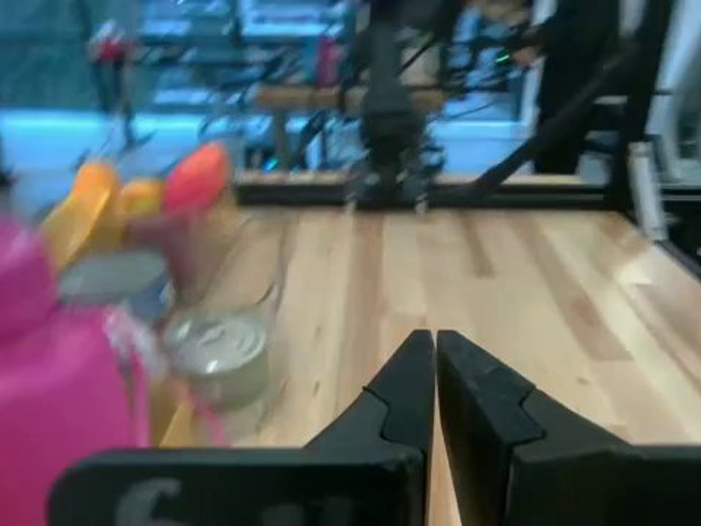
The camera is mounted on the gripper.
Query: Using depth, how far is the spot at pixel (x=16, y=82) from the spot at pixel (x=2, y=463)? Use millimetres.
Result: 5484 mm
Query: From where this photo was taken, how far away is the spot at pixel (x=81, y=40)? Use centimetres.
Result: 440.4 cm
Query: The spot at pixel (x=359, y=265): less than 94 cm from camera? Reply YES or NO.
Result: YES
